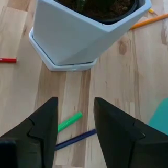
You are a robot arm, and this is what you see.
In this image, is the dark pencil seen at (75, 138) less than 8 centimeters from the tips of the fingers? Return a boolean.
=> False
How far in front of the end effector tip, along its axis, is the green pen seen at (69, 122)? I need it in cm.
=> About 12 centimeters
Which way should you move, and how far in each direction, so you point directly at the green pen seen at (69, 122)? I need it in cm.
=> 0 centimeters left, 10 centimeters down
